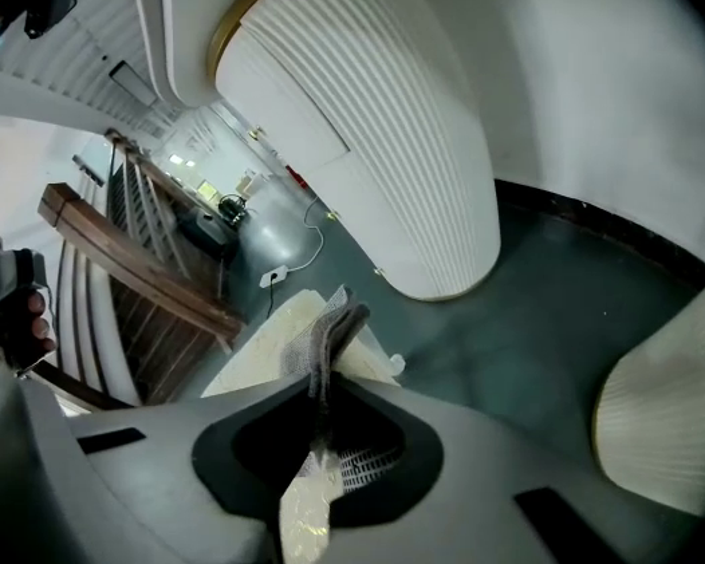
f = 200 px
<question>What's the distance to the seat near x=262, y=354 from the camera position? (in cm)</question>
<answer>20.7 centimeters.</answer>
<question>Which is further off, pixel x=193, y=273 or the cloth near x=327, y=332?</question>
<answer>Pixel x=193, y=273.</answer>
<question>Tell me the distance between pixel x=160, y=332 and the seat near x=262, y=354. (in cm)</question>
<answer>169.2 centimeters.</answer>
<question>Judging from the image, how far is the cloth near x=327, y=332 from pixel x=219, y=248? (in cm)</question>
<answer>224.4 centimeters.</answer>
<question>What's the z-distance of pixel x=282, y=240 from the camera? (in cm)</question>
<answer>144.4 centimeters.</answer>
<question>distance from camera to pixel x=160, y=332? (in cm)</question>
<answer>113.9 centimeters.</answer>
